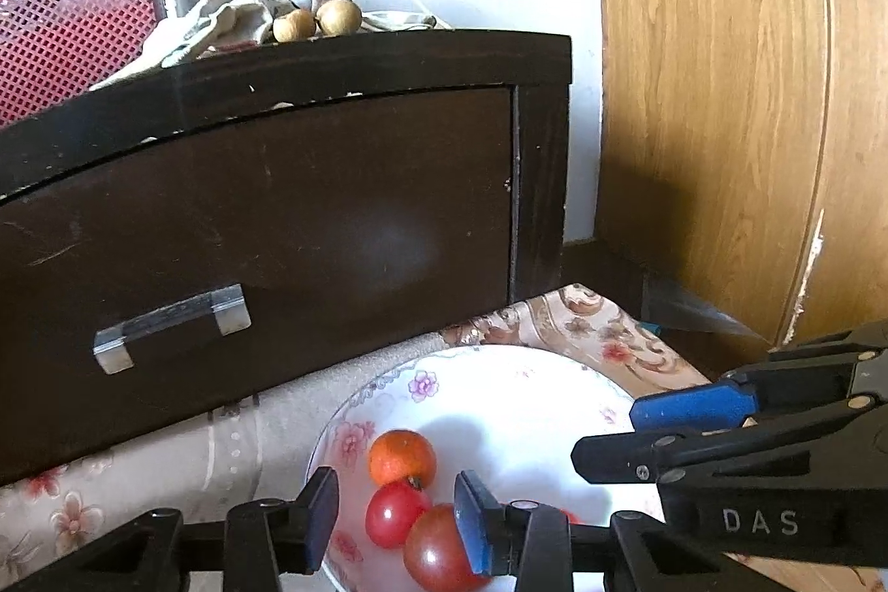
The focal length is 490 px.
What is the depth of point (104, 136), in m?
0.185
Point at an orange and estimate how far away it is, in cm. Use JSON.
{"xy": [398, 454], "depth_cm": 23.9}
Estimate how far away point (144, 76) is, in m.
0.178
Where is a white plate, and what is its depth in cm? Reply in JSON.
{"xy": [507, 413], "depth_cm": 28.4}
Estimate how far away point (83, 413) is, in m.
0.258
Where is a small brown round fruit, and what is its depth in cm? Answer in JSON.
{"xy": [293, 26], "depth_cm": 23.2}
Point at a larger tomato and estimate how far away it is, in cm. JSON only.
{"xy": [434, 554], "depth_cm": 19.0}
